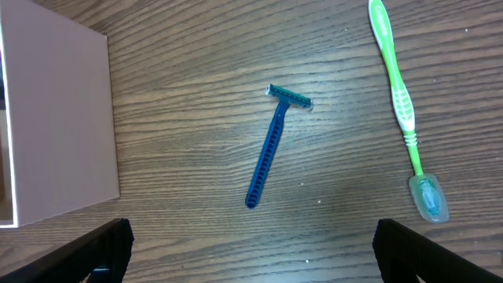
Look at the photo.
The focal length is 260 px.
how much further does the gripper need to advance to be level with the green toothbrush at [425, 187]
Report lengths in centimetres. 8.9 cm
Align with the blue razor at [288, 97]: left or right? right
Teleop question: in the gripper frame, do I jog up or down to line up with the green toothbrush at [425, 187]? down
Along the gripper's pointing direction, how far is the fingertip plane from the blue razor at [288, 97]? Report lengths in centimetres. 15.2 cm
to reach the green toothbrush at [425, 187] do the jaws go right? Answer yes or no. yes
